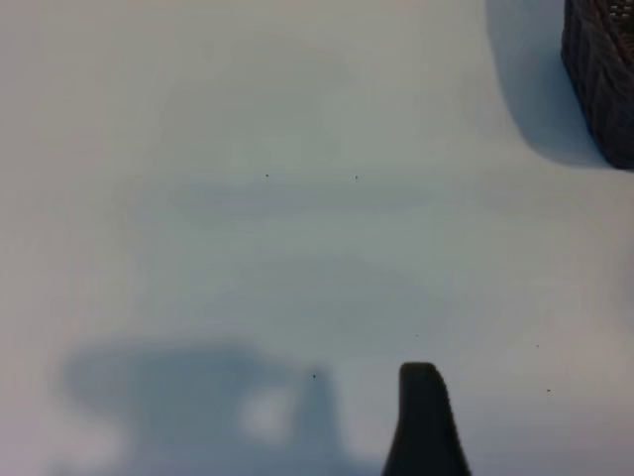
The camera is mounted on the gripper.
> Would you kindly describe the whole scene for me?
The photo looks down on a mostly empty, pale surface marked with a few small dark specks. Part of a dark woven container shows at the upper right edge, and a black gripper finger reaches in from the bottom. Soft shadows fall across the surface, most noticeably at the lower left.
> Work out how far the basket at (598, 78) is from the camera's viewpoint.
Around 0.350 m.
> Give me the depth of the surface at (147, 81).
Around 0.404 m.
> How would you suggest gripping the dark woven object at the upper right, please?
Grip it gently by its rim.
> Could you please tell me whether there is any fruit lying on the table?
No, there isn't any fruit.
